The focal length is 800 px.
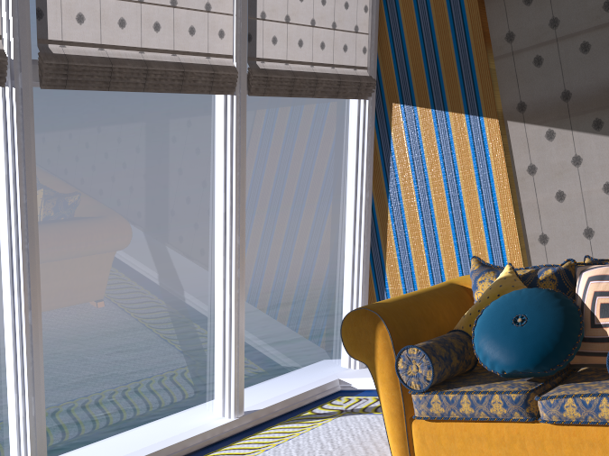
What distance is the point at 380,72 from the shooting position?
6.09 metres

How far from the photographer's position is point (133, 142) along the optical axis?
28068 millimetres

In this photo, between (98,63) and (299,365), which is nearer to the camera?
(98,63)

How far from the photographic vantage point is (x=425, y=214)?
19.6ft

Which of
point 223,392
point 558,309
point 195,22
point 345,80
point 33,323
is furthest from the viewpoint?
point 345,80

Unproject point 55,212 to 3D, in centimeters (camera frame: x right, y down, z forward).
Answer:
(-823, -52, 2636)

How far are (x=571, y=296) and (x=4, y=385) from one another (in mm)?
24232

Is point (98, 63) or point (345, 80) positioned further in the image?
point (345, 80)

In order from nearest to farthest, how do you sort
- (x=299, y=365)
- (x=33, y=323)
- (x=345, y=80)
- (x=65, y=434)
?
1. (x=33, y=323)
2. (x=345, y=80)
3. (x=65, y=434)
4. (x=299, y=365)

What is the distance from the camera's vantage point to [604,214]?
5151mm

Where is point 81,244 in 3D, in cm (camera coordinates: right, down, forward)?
(-749, 56, 2678)

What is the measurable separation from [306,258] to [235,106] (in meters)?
26.1

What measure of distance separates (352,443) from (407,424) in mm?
851

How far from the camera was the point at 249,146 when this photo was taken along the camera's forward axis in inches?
1188

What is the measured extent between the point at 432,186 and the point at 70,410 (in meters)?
23.1

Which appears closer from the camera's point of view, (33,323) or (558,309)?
(558,309)

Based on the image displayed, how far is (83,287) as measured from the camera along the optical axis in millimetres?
26682

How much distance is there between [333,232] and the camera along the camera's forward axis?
3150 cm

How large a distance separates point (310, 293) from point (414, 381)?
90.5 feet

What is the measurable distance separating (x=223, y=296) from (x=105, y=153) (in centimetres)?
2342

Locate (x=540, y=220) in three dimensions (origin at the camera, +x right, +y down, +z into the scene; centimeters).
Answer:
(159, -5, 543)

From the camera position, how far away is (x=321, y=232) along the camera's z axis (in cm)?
3130

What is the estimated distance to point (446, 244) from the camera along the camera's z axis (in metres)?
5.87
